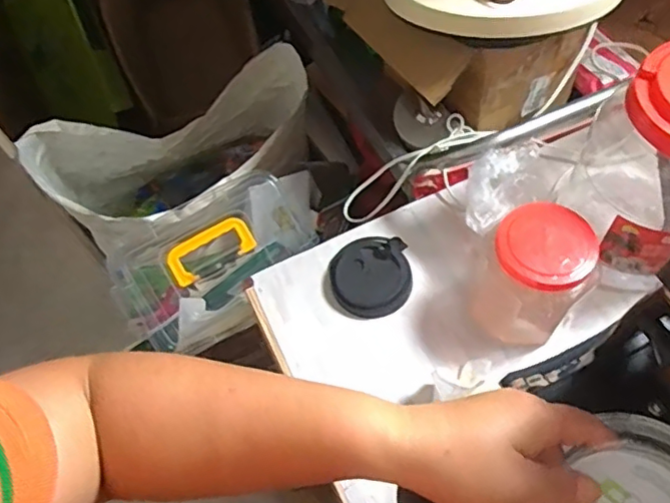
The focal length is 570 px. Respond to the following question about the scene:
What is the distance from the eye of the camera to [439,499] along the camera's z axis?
1.000 ft

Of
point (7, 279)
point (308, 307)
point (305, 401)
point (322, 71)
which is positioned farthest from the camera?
point (7, 279)

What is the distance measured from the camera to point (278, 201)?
2.815 ft

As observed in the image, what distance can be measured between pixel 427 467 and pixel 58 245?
1.66m

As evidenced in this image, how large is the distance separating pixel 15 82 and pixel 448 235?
925mm

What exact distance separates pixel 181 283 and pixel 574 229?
1.706ft

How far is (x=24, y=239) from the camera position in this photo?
1.68 meters

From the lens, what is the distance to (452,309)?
0.62m

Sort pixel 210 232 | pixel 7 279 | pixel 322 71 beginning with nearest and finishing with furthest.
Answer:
pixel 210 232
pixel 322 71
pixel 7 279

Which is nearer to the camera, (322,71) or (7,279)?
(322,71)

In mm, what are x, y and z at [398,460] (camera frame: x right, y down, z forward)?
(33, 110, 303)

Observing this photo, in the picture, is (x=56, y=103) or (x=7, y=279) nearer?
(x=56, y=103)

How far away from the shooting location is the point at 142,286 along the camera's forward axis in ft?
2.95

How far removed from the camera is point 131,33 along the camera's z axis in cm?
100.4

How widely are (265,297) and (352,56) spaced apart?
1.892 feet

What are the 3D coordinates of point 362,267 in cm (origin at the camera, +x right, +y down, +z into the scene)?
(3.0, 1.7, 63.5)

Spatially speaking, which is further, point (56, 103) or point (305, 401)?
point (56, 103)

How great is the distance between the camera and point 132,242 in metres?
0.79

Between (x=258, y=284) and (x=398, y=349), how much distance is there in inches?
6.79

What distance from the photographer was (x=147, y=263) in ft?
2.87

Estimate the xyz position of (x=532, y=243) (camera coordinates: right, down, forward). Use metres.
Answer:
(0.182, -0.007, 0.531)

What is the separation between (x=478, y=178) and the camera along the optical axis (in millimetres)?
585

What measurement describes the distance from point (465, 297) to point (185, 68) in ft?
2.36
